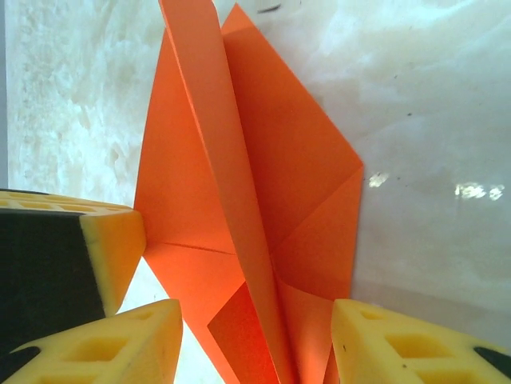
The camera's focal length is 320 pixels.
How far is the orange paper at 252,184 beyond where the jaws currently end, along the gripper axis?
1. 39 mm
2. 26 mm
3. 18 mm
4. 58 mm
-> 1
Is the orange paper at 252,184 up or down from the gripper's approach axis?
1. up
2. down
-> 1
